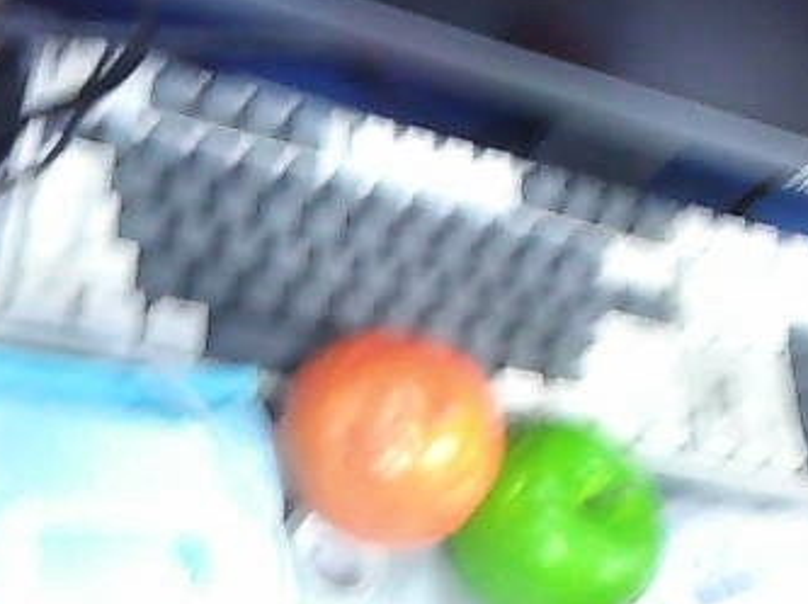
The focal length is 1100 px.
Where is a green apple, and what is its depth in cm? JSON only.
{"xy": [561, 544], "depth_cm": 38.9}
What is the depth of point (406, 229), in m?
0.462
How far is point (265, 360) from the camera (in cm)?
41.2
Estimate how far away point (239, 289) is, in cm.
42.0
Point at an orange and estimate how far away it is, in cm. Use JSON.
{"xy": [394, 423], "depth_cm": 35.5}
